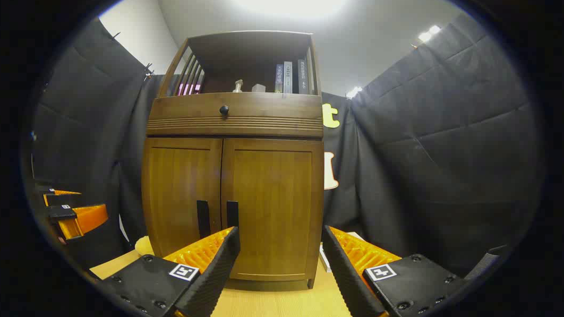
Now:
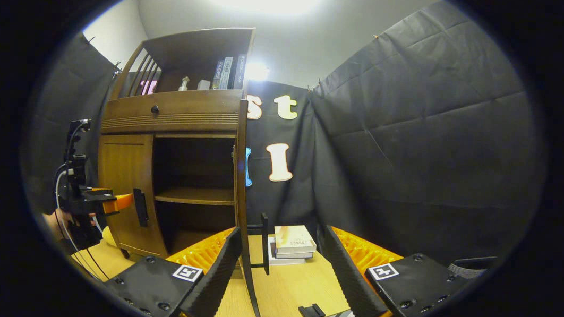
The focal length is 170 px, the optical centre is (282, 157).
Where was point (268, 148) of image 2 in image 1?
hidden
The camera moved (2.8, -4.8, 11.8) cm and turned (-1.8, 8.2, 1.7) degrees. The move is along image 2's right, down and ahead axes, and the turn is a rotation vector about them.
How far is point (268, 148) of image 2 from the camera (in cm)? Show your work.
Match in image 1: hidden, so can't triangulate
Depth: about 128.9 cm
